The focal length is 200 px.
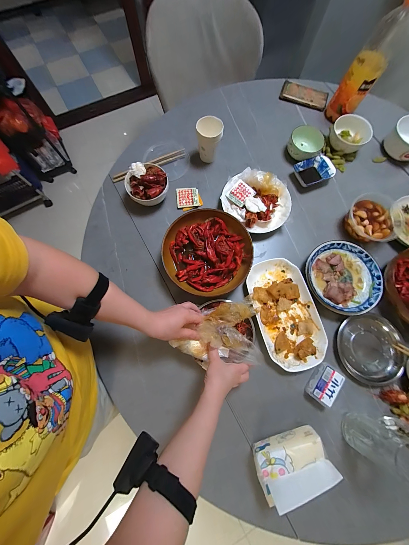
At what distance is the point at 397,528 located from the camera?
42.9cm

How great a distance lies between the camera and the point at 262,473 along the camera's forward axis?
0.42 m

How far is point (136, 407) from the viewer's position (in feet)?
1.59

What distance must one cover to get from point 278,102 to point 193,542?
2261 millimetres

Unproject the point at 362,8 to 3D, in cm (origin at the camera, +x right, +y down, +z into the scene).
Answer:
(81.3, -136.0, 105.2)

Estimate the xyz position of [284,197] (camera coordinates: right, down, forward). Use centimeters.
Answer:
(23.9, -22.5, 61.2)

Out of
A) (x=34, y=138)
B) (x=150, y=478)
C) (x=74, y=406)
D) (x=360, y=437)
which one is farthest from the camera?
(x=34, y=138)

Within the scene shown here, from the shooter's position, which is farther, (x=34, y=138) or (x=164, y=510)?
(x=34, y=138)

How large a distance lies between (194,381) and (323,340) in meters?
0.34

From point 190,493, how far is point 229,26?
1.56m

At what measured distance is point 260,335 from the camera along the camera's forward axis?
52.6cm

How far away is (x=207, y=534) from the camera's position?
117.6 centimetres

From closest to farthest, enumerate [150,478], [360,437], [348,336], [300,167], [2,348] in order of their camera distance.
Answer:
[2,348] < [150,478] < [360,437] < [348,336] < [300,167]

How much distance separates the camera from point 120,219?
61.1 cm

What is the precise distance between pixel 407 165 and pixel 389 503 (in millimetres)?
954

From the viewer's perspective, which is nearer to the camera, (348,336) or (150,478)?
(150,478)

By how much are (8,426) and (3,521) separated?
86 mm

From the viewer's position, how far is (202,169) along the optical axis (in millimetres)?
662

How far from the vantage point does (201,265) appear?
1.743ft

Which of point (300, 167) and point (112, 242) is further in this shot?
point (300, 167)

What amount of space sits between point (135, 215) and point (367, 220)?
0.67 metres

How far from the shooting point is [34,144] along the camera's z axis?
129.4cm

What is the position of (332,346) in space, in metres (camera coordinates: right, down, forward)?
(0.330, 0.191, 0.527)
